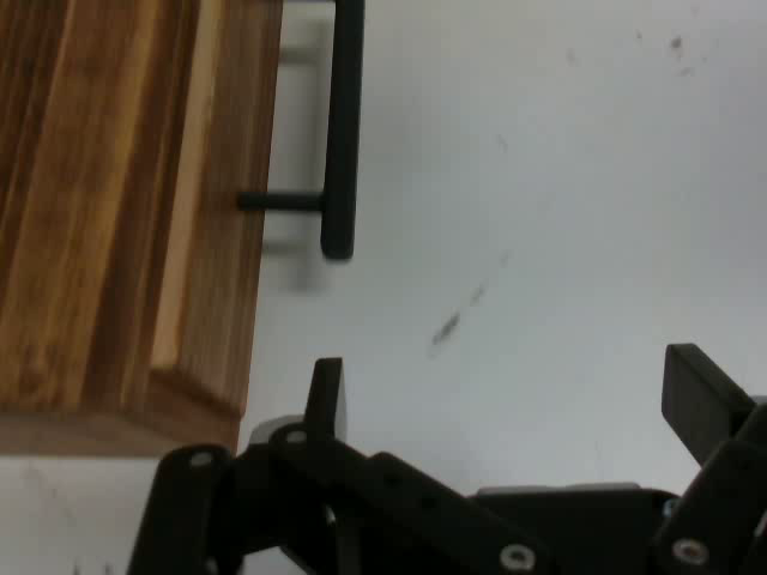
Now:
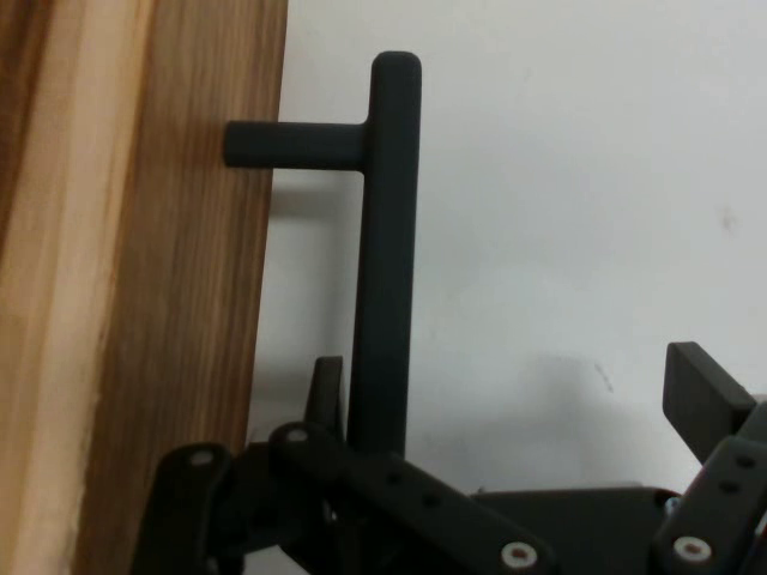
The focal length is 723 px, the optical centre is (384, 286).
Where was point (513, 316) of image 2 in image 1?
[452, 121]
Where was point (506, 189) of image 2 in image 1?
[448, 56]
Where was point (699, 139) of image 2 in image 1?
[557, 30]
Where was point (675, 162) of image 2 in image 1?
[543, 42]
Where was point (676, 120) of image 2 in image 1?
[544, 20]
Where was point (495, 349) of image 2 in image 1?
[441, 137]
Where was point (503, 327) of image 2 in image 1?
[446, 126]
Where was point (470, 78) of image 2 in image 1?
out of view
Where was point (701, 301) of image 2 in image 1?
[556, 111]
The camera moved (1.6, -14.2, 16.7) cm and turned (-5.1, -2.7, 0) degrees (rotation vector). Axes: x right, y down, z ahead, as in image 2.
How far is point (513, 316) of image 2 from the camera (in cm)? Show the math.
Match in image 1: (452, 121)
Lens distortion: small
With the camera's turn undone = (452, 121) rotated by (5.1, 2.7, 0) degrees = (489, 51)
Disparity in y = 51 - 316 = -265 px
Pixels from centre = 51 - 286 = -235 px
Depth = (focal length * move down - pixels from centre * move ahead) / disparity = (723 * (-14.2) - (-235) * 16.7) / (-265) = (-10266.6 - (-3924.5)) / (-265) = -6342.1 / (-265) = 23.9 cm
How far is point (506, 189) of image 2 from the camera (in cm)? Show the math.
Match in image 1: (448, 56)
Lens distortion: small
With the camera's turn undone = (448, 56) rotated by (5.1, 2.7, 0) degrees = (485, -19)
Disparity in y = -19 - 189 = -208 px
Pixels from centre = -19 - 286 = -305 px
Depth = (focal length * move down - pixels from centre * move ahead) / disparity = (723 * (-14.2) - (-305) * 16.7) / (-208) = (-10266.6 - (-5093.5)) / (-208) = -5173.1 / (-208) = 24.9 cm
